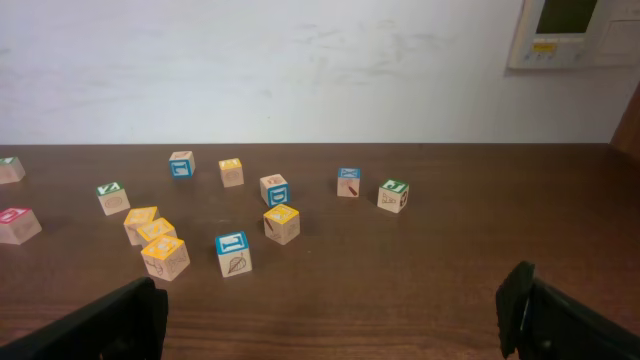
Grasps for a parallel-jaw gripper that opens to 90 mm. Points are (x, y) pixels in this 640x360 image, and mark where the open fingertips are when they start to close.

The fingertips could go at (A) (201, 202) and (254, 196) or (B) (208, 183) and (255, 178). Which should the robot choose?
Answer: B

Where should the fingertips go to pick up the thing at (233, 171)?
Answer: [[207, 183], [255, 177]]

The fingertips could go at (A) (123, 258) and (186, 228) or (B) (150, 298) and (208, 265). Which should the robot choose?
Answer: A

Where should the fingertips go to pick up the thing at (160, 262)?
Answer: [[135, 256], [184, 235]]

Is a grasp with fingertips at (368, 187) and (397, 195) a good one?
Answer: No

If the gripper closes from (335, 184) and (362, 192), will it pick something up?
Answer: Yes

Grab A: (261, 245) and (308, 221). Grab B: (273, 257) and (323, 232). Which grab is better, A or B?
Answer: A

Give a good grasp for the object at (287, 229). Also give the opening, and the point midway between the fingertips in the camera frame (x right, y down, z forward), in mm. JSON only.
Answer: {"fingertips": [[261, 221], [300, 244]], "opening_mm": 66, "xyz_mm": [-44, 63, 380]}

